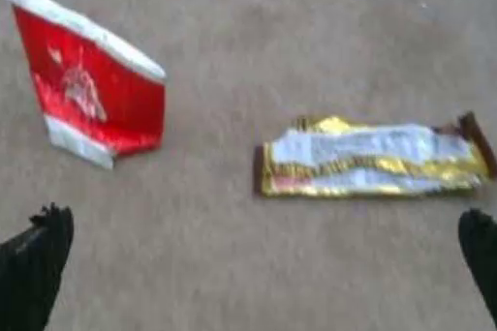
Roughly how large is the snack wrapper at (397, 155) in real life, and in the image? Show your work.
Physical span ≈ 20.4 cm
Endpoints: (254, 158), (493, 153)
Apparent span = √((493 - 254)² + (158 - 153)²) = 239 px
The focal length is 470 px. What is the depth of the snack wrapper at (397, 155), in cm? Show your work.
Distance from the camera = focal length · physical span / apparent span = 470 · 20.4 / 239 = 40.1 cm
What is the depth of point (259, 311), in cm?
33.9
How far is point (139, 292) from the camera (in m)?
0.349
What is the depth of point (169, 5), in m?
0.588
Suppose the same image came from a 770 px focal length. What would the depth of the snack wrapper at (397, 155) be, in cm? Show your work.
Distance from the camera = focal length · physical span / apparent span = 770 · 20.4 / 239 = 65.7 cm
